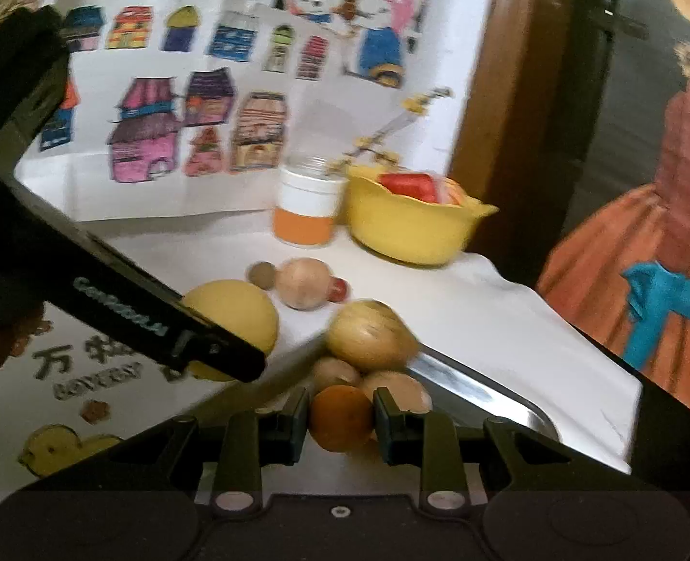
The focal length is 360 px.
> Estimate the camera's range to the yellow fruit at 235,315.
172 millimeters
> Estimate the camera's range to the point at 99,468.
53 millimeters
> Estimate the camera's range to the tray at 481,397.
257 millimeters
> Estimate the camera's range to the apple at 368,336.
242 millimeters
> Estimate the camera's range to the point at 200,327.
116 millimeters
